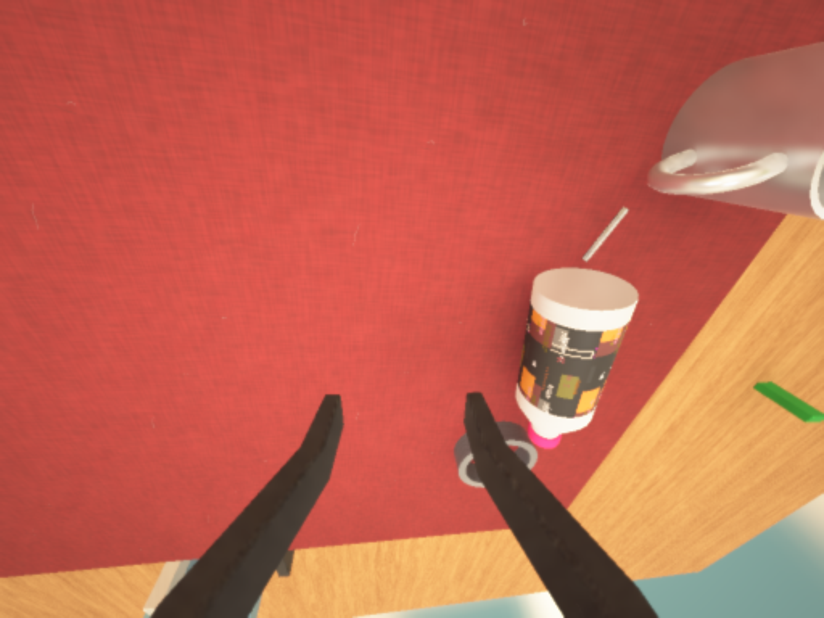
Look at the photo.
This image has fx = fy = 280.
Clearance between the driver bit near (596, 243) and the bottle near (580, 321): 6 mm
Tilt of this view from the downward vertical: 32°
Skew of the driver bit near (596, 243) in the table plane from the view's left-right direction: 64°
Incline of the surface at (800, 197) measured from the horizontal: 89°
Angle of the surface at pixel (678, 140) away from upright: 1°
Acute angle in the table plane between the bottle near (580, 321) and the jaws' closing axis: 85°
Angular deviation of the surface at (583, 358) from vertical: 73°
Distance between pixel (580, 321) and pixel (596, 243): 75 mm
